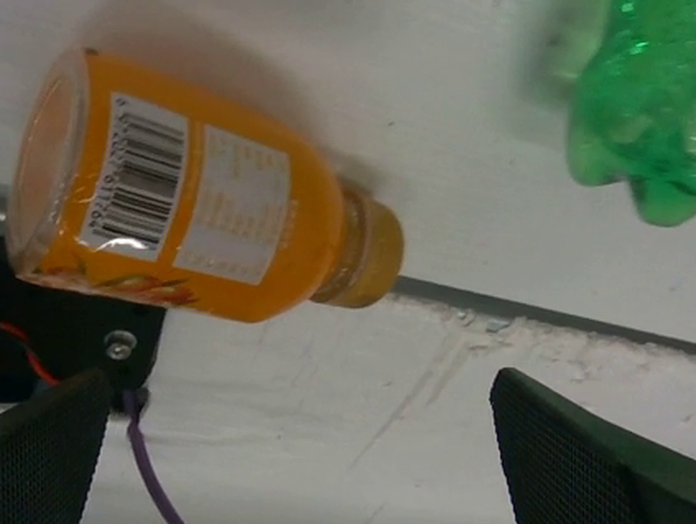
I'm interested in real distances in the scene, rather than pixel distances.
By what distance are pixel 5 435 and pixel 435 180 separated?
0.565 feet

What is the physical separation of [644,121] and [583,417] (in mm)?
108

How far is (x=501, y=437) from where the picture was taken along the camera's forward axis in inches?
5.47

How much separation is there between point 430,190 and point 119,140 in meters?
0.123

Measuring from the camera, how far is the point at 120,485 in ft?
1.195

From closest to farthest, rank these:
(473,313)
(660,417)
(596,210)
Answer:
(596,210) < (473,313) < (660,417)

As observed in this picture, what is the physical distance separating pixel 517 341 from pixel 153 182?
203 mm

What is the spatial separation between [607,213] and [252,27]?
15.4cm

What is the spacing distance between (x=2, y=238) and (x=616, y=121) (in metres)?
0.210

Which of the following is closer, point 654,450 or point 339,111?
point 654,450

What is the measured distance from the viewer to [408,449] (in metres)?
0.363

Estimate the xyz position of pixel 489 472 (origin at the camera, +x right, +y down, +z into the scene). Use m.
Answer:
(0.087, 0.129, 0.390)

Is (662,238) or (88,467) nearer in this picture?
(88,467)

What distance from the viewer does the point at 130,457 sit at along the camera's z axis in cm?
34.2

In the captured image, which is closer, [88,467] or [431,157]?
[88,467]

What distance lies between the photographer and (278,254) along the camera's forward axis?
179 mm

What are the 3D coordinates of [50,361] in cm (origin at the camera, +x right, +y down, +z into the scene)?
(-12.5, 4.2, 26.2)

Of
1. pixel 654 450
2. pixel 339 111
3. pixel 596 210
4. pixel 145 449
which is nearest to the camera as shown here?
pixel 654 450

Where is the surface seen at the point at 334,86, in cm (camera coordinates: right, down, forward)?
(-0.4, -5.6, 20.9)

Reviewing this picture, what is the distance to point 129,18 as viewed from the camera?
0.188 m

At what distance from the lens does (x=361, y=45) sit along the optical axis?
0.201 m

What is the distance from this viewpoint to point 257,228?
0.171 meters

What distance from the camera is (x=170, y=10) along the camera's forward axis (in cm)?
18.8
